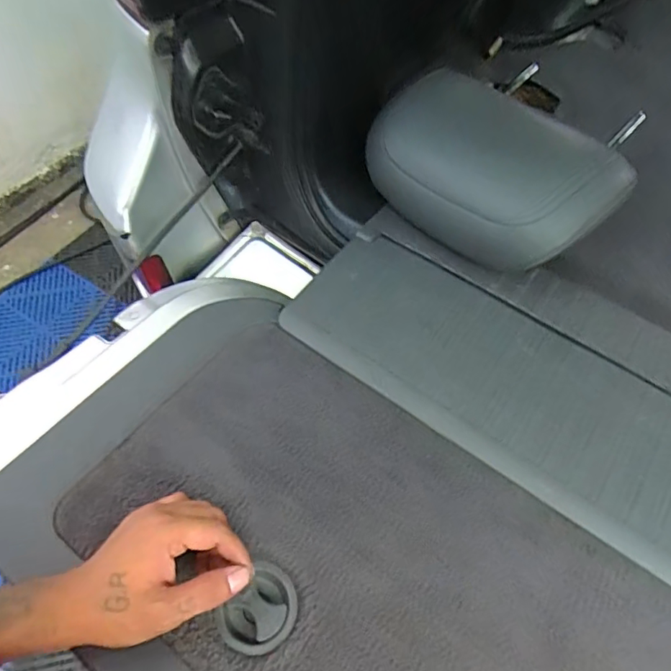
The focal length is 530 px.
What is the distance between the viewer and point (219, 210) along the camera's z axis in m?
0.615

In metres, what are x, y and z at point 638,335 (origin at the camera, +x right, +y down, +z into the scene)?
(0.308, 0.000, 0.549)

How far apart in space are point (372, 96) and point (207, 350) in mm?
341

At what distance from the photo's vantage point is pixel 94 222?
63.70 inches

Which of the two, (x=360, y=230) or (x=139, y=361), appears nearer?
(x=139, y=361)

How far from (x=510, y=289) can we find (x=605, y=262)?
11.6 cm

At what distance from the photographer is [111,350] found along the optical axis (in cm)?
52.2

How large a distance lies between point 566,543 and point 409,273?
0.283 metres

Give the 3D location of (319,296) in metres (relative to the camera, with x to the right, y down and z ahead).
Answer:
(-0.017, -0.040, 0.535)

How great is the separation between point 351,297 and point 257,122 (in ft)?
0.700

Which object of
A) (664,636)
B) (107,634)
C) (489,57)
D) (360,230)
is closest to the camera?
(107,634)

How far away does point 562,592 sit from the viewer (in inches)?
16.12

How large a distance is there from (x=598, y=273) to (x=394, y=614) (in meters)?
0.407

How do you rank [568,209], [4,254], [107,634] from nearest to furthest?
[107,634]
[568,209]
[4,254]

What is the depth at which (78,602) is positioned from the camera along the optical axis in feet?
1.082

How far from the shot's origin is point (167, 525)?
0.349m

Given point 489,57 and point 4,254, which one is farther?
point 4,254

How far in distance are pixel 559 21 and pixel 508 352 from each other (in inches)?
28.12

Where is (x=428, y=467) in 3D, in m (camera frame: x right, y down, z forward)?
(0.079, 0.113, 0.462)

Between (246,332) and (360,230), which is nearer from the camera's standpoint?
(246,332)

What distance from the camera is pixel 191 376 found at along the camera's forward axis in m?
0.492

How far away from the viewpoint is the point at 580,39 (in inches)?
37.18

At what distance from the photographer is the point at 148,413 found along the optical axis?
470mm
